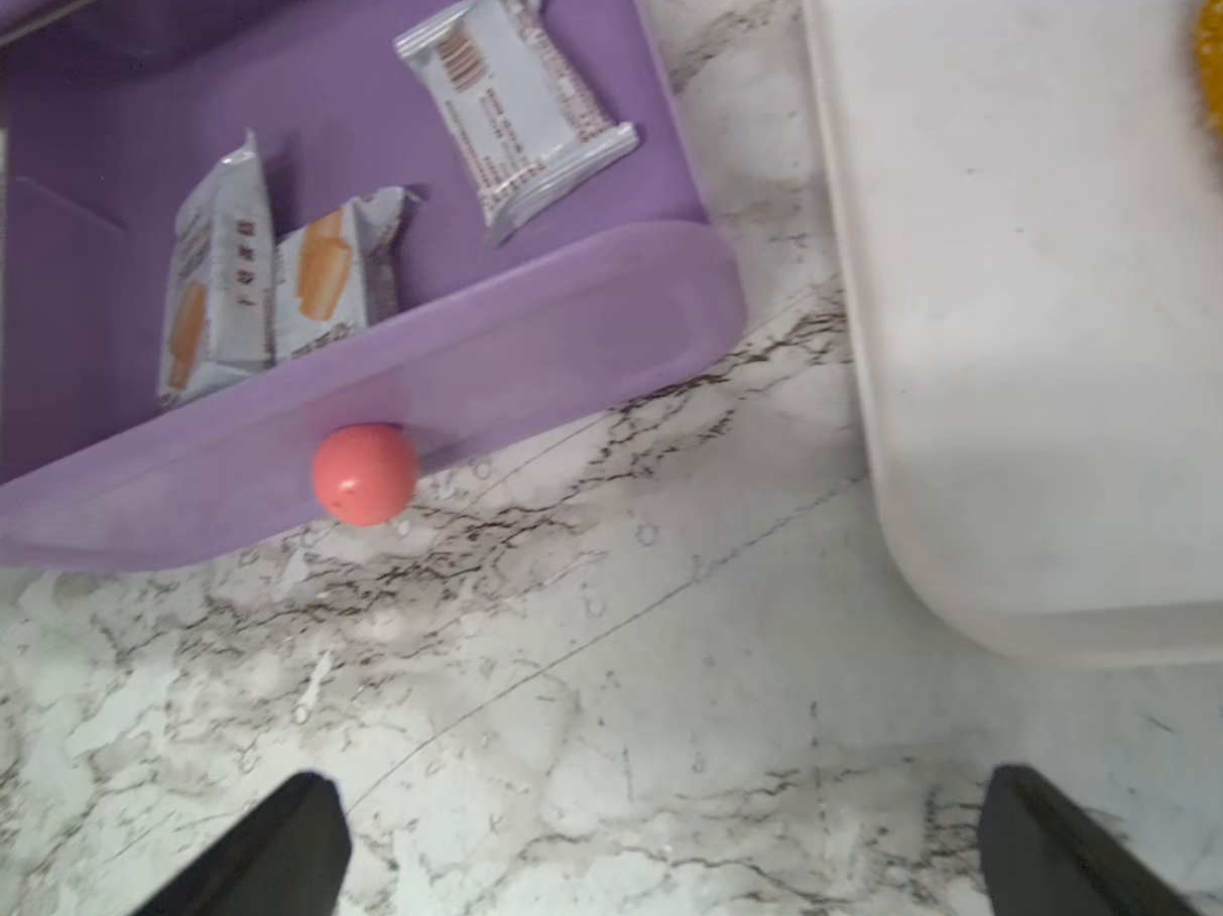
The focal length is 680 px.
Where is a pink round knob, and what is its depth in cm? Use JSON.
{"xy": [366, 455], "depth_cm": 15.7}
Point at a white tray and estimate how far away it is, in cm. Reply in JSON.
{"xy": [1180, 472], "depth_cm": 15.4}
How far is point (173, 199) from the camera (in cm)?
23.6
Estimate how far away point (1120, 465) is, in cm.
15.7
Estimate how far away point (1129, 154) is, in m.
0.174
